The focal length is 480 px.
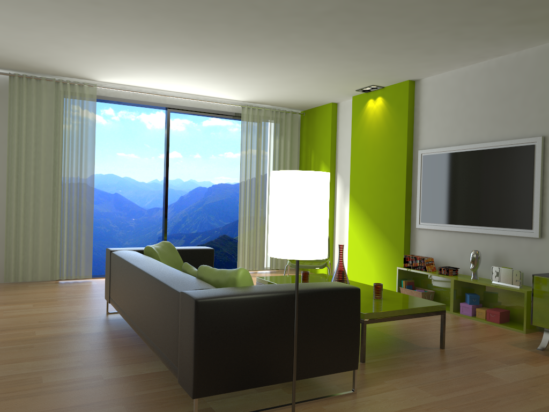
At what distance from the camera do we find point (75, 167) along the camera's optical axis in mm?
6192

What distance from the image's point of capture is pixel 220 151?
13.3 metres

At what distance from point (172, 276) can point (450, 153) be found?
364 centimetres

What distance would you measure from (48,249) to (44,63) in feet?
7.50

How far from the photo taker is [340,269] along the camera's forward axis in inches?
163

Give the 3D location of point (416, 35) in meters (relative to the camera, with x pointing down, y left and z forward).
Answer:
(-1.53, -1.28, 4.28)

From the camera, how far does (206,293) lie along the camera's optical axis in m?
2.41

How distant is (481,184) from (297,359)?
3296 mm

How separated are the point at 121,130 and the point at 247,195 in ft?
21.6

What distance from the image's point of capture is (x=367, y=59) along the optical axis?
16.5ft

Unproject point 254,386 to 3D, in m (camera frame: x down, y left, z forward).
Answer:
(0.92, 0.10, 2.44)

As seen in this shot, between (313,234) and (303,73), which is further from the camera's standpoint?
(303,73)

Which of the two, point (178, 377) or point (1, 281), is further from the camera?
point (1, 281)

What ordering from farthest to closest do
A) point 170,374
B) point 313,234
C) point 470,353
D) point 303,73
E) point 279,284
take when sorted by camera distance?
point 303,73, point 470,353, point 170,374, point 279,284, point 313,234

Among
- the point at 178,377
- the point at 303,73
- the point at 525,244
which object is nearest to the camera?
the point at 178,377

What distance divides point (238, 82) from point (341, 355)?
4.30 m

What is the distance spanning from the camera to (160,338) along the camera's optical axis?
282 centimetres

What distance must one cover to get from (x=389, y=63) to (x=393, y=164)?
53.1 inches

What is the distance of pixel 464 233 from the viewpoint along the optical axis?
515cm

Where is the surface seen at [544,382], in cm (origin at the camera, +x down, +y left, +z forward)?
(112, -172, 303)

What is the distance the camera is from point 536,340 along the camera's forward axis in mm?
4007

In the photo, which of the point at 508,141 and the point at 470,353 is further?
the point at 508,141

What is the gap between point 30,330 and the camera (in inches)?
152
